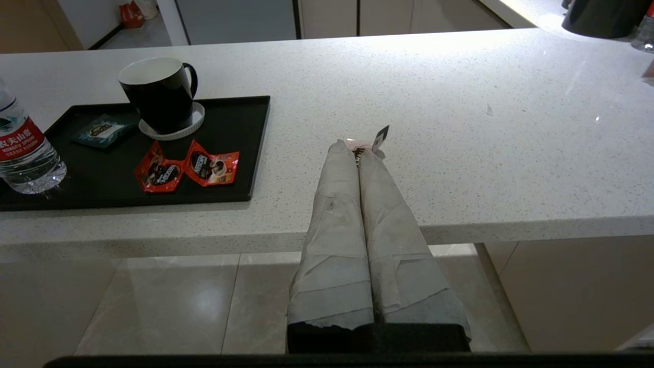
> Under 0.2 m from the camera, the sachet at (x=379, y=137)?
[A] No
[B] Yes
[A] No
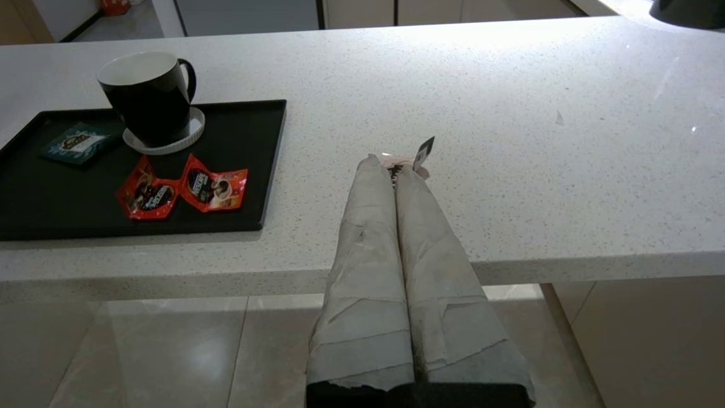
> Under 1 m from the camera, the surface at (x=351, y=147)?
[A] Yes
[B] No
[A] Yes
